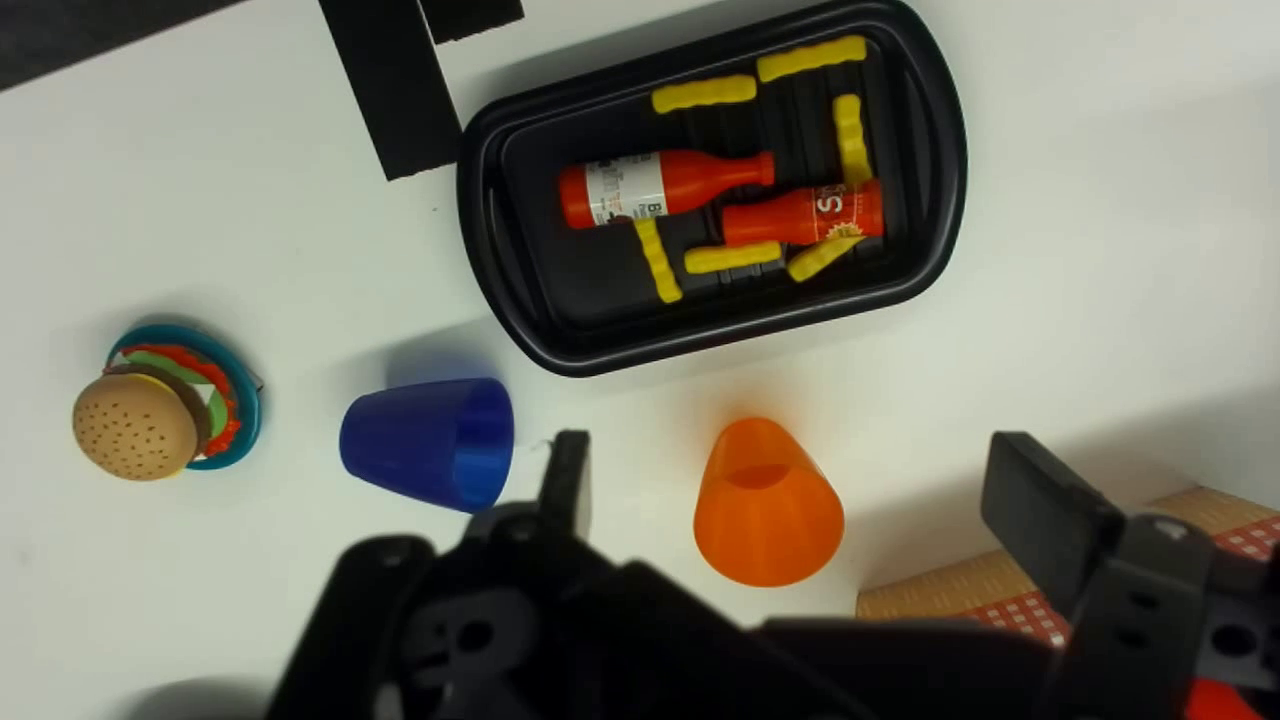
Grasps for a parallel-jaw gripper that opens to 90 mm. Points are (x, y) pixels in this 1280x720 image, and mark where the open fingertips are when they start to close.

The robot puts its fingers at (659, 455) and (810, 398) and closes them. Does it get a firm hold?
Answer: No

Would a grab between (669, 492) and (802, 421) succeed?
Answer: Yes

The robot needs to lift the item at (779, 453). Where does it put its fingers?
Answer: [[685, 510], [843, 484]]

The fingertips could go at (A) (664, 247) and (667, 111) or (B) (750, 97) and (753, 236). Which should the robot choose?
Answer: A

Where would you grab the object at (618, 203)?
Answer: [[660, 128], [673, 231]]

